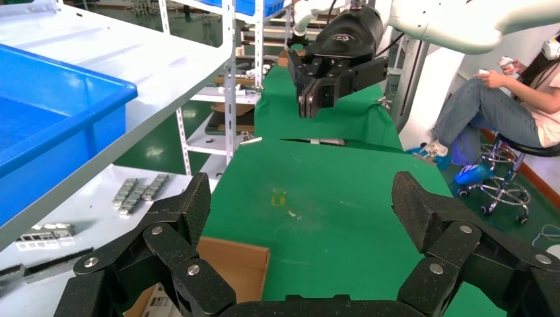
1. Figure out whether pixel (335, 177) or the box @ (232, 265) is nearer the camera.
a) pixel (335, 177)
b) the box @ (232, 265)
b) the box @ (232, 265)
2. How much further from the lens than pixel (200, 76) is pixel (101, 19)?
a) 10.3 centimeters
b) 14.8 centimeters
b) 14.8 centimeters
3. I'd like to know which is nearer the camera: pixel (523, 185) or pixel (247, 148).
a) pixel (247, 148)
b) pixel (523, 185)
a) pixel (247, 148)
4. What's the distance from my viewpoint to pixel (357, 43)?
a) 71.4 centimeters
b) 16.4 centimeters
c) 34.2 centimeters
c) 34.2 centimeters
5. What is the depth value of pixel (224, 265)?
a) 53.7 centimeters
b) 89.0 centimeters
a) 53.7 centimeters
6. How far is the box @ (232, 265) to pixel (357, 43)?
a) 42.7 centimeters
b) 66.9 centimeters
a) 42.7 centimeters
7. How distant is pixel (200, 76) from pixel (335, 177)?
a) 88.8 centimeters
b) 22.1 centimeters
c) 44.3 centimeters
c) 44.3 centimeters
